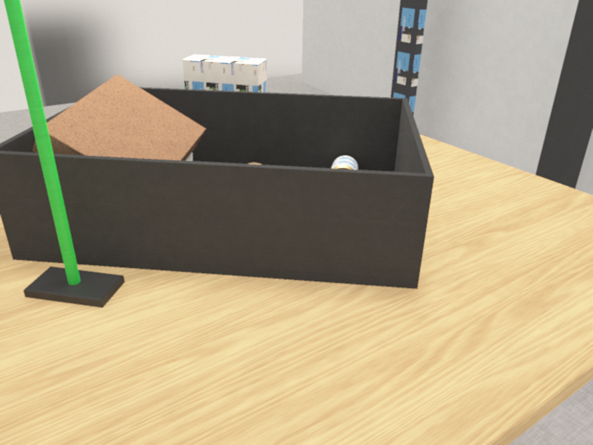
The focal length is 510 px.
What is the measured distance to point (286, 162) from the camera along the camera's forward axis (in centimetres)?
107.3

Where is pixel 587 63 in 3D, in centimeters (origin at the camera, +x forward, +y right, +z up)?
(249.7, 141.3, 77.2)

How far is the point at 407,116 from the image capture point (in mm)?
892

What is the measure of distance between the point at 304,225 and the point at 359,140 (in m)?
0.398

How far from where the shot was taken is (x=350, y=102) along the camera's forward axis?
1.002m

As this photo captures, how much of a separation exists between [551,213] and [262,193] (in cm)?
57.4

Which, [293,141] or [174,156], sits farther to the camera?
[293,141]

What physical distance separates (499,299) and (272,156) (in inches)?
21.61

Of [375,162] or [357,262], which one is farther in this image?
[375,162]

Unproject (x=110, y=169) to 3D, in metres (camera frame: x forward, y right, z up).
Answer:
(0.686, -0.248, 0.071)

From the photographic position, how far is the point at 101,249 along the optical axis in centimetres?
74.7

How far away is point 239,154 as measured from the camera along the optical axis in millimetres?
1076

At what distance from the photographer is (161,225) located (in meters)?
0.718

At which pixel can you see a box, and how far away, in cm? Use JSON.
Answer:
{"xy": [123, 125], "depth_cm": 80.9}

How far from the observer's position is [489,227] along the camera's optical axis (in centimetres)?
89.0

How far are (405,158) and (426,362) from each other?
402 mm

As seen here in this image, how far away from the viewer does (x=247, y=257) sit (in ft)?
2.386

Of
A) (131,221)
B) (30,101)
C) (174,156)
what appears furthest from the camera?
(174,156)
